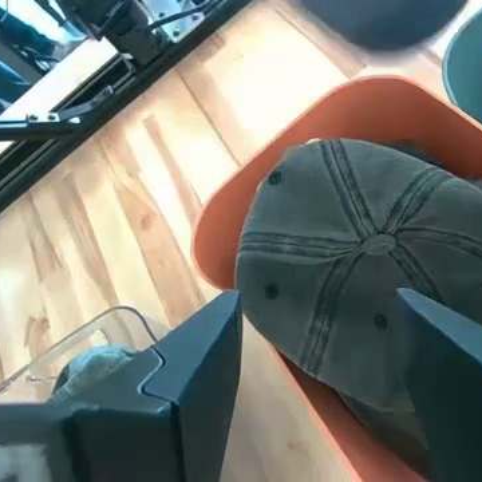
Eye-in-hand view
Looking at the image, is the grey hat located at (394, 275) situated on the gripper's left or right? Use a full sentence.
Aligning the TCP with the grey hat located at (394, 275) requires a shift to the right.
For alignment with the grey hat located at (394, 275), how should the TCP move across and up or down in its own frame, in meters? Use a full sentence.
The alignment correction needed for the grey hat located at (394, 275) in the tool frame is 0.046 meters right and 0.040 meters down.
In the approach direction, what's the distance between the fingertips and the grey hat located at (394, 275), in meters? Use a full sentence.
The remaining forward travel before the fingers are even with the grey hat located at (394, 275) is 0.110 meters.
